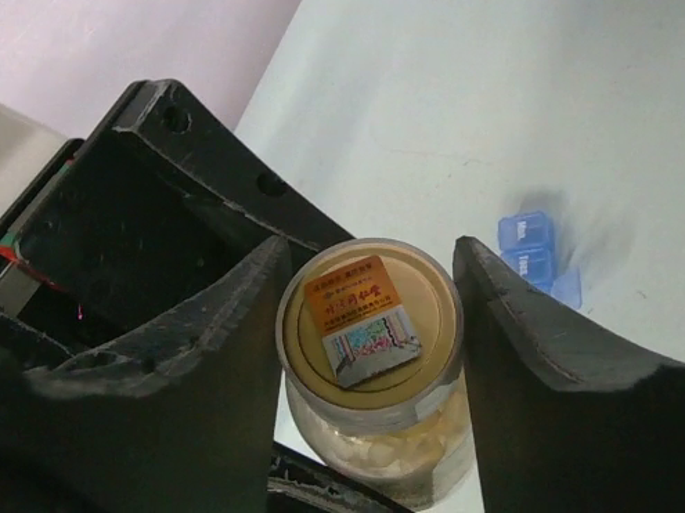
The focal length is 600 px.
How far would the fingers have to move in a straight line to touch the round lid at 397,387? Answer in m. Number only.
0.042
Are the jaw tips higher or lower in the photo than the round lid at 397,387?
higher
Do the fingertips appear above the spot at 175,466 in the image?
yes
